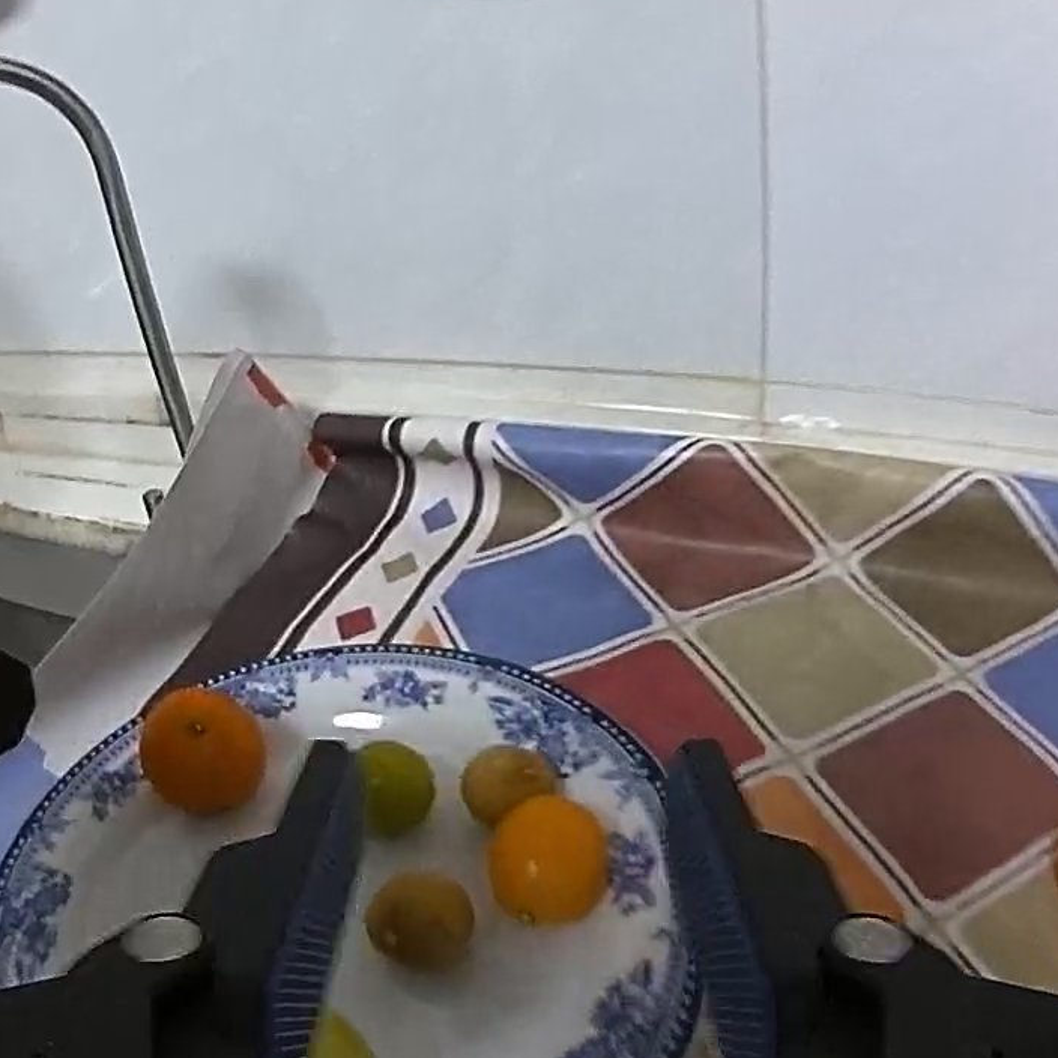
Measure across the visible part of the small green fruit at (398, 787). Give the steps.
Actual span ≈ 3.0 cm
Edges: (391, 741), (406, 835)
Apparent span = sqrt((406 - 391)^2 + (835 - 741)^2) = 95 px
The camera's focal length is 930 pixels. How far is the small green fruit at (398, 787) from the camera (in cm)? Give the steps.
Distance from the camera = focal length * actual span / apparent span = 930 * 3.0 / 95 = 29.4 cm
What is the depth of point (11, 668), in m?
0.12
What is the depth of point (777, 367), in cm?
36.5
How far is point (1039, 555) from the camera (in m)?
0.32
